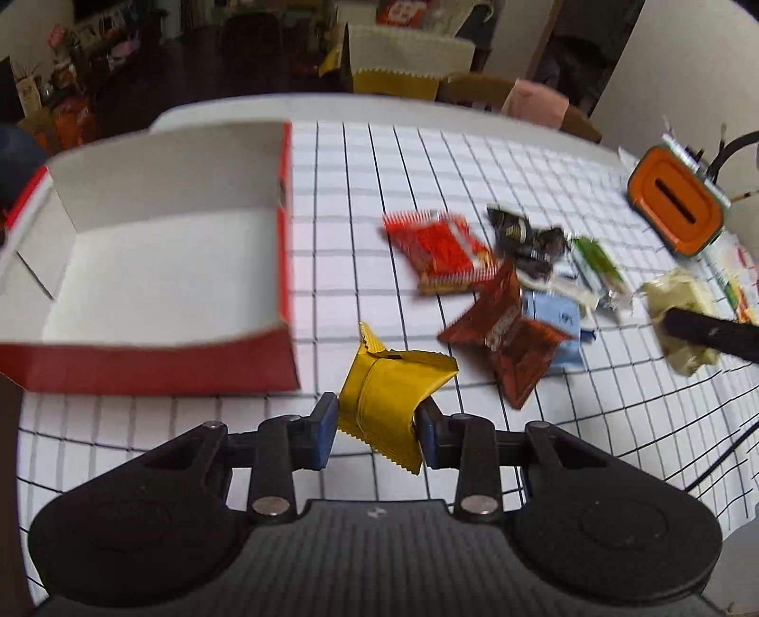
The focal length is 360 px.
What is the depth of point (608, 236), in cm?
43.8
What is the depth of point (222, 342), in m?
0.164
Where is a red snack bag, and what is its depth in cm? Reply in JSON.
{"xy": [520, 345], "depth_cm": 25.7}
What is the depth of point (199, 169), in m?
0.294
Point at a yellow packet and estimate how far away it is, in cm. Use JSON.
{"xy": [385, 384], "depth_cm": 13.9}
